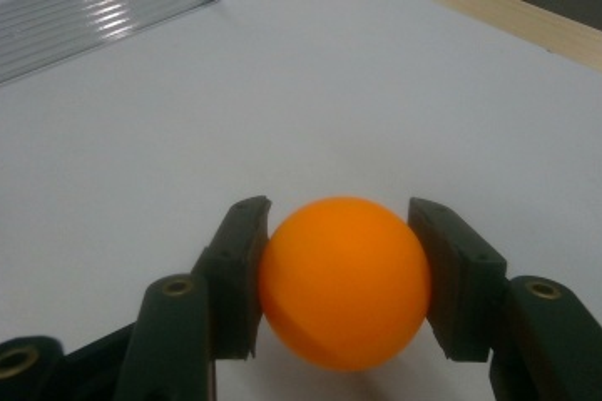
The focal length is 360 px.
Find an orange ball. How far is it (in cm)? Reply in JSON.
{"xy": [345, 269], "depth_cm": 6.3}
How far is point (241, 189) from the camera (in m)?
0.160
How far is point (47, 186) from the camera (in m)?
0.161
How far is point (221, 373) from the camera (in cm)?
11.7
